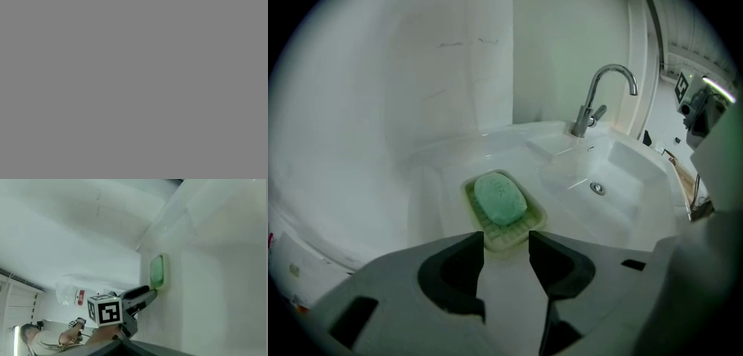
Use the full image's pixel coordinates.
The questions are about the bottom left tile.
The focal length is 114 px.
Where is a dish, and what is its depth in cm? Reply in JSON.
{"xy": [156, 272], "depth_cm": 36.6}
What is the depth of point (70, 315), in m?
2.933
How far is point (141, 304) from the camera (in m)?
0.309
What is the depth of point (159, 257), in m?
0.358
